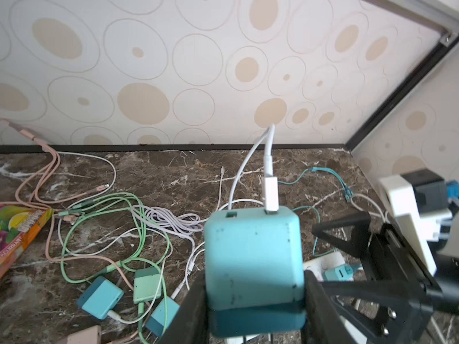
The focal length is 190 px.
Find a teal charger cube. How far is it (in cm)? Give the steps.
Location: (252, 253)
Endpoints: (205, 274), (302, 267)
Span in pixels = sqrt((302 - 205)^2 + (274 - 267)^2) = 97 px
Physical span ≈ 3.9 cm
Depth = focal length * physical span / span in pixels = 190 * 3.9 / 97 = 7.6 cm
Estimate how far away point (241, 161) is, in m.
0.57
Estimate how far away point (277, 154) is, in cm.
63.4
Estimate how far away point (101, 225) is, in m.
0.37
